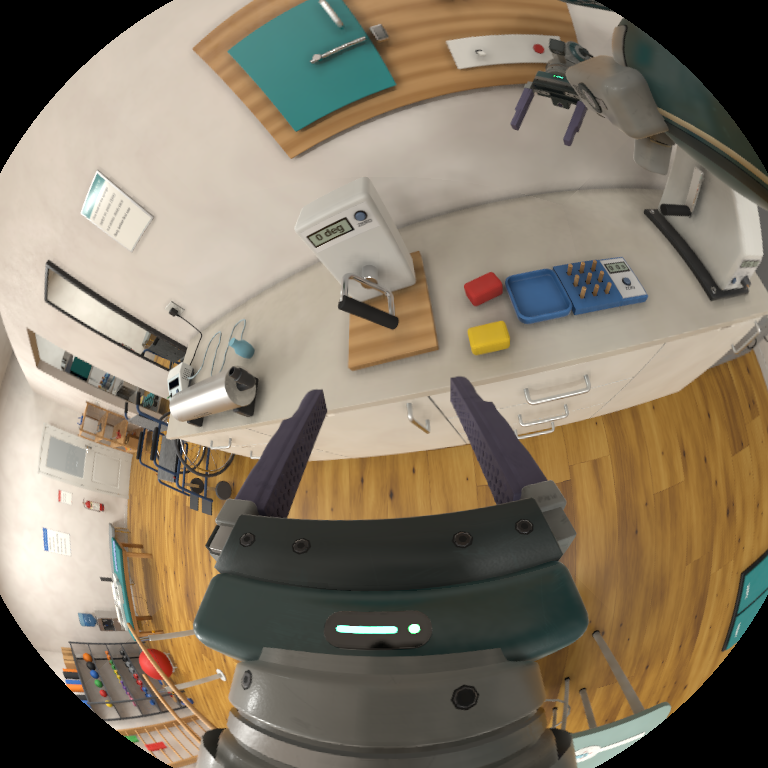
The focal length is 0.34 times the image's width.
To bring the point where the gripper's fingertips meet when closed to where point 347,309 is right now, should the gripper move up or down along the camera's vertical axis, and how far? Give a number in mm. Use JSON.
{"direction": "up", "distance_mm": 137}

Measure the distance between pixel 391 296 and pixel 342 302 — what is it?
0.431 ft

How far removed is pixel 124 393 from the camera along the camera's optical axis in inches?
102.47

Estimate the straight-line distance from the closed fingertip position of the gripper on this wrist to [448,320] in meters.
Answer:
0.412

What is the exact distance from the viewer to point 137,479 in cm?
293.4

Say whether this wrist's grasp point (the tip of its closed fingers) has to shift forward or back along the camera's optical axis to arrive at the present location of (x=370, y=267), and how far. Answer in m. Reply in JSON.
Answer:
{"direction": "forward", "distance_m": 0.341}

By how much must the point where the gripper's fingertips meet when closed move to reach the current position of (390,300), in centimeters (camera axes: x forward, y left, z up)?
(35.8, -1.1, 17.9)

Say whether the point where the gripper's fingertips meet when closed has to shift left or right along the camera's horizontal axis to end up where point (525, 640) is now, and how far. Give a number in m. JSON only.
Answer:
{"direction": "right", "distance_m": 0.022}

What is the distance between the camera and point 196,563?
1709 mm

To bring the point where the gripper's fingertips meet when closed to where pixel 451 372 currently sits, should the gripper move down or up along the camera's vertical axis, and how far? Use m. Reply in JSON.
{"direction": "up", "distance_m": 0.029}

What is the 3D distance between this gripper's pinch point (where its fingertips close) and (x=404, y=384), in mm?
355

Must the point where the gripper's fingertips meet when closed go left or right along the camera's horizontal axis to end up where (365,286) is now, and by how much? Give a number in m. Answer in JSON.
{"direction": "left", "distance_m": 0.040}

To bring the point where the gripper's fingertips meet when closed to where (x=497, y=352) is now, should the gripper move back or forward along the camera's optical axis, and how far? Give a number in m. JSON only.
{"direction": "forward", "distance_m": 0.295}

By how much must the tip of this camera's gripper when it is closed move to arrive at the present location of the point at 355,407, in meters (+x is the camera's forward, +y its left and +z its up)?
(0.398, 0.064, -0.044)

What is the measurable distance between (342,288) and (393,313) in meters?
0.115

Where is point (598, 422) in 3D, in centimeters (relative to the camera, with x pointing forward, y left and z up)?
(97.8, -104.3, -18.7)

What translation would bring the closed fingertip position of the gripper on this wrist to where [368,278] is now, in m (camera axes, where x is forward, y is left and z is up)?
(0.331, 0.033, 0.218)

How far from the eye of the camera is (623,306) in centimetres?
36.9

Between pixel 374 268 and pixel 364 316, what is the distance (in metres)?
0.127

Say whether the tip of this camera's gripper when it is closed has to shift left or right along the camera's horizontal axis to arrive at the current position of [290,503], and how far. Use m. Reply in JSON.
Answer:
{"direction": "left", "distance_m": 0.040}
